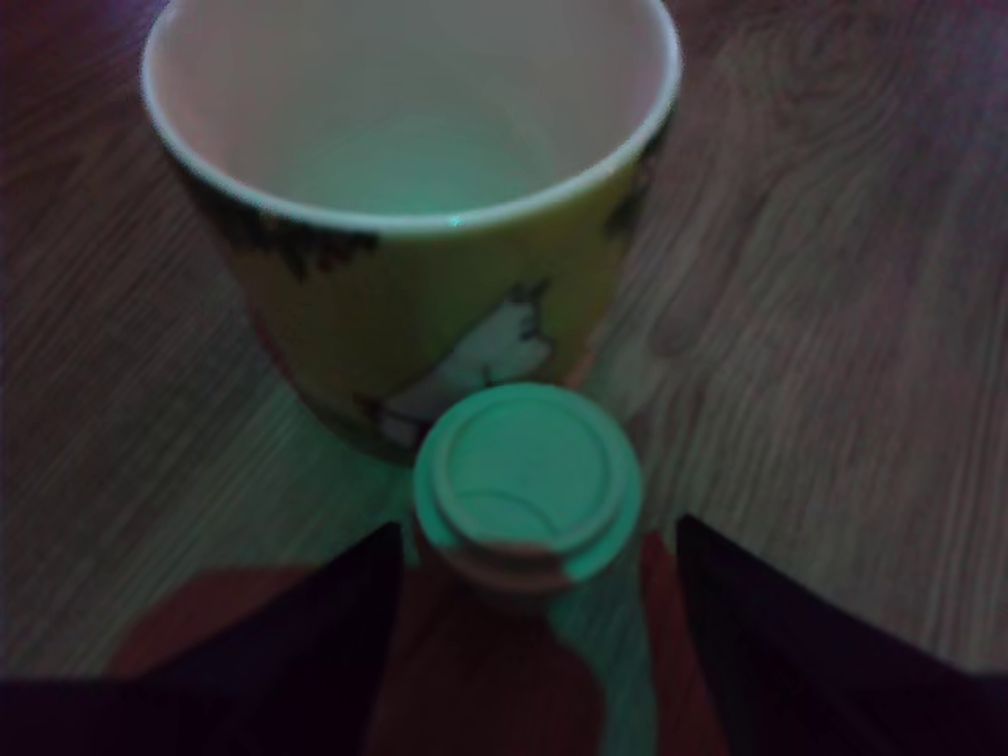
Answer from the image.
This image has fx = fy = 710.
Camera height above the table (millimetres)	143
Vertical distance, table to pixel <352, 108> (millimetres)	45
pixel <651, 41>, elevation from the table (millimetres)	76
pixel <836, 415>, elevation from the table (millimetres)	0
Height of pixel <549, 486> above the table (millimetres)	42
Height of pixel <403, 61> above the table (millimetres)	52
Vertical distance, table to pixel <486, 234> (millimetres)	76
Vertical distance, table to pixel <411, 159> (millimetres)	31
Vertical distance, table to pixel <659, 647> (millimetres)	0
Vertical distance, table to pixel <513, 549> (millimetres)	43
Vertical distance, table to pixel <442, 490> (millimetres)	43
